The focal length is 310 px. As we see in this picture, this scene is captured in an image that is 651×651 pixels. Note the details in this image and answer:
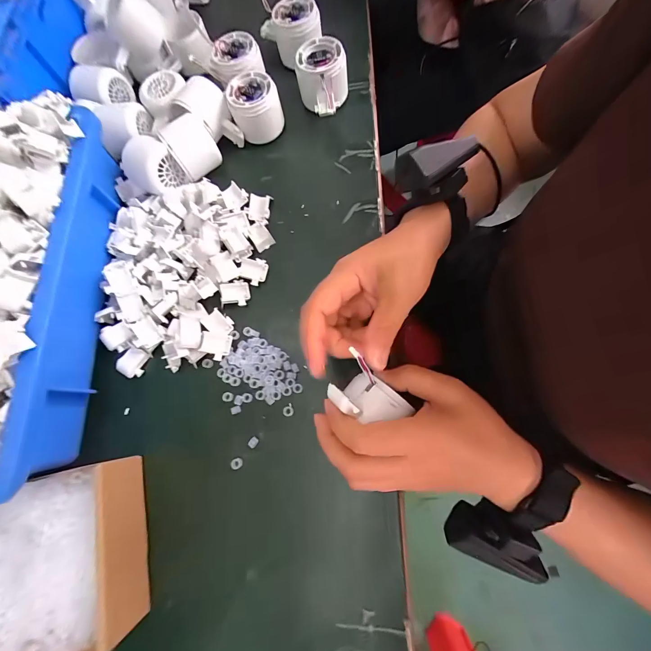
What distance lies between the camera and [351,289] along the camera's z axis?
219mm

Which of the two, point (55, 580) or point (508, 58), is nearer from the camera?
point (55, 580)

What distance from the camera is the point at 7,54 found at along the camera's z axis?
316 millimetres

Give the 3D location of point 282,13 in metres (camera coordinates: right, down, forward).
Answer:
(-0.054, -0.385, 0.383)

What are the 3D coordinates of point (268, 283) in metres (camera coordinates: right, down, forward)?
(-0.061, -0.046, 0.337)

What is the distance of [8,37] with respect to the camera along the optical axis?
316 millimetres

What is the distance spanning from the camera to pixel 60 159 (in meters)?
0.301

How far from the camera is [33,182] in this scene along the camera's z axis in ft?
0.928

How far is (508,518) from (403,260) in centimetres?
20.6

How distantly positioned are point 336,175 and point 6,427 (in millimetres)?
391

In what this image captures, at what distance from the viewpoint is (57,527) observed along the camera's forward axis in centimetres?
25.3

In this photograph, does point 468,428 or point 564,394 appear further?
point 564,394

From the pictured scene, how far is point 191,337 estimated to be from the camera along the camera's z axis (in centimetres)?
31.0

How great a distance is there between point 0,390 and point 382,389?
31.5 cm

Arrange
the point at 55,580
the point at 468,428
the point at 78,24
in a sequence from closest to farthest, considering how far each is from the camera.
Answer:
1. the point at 468,428
2. the point at 55,580
3. the point at 78,24

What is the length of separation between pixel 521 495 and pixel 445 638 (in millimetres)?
941

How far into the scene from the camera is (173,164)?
345 millimetres

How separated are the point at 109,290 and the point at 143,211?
0.341 ft

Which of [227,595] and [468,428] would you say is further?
[227,595]

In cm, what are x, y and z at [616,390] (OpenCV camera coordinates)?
(27.7, 6.2, 29.5)

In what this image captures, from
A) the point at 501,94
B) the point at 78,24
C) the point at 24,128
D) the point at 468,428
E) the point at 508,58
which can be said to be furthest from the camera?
the point at 508,58

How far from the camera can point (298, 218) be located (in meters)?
0.357

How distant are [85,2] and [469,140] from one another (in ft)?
1.727
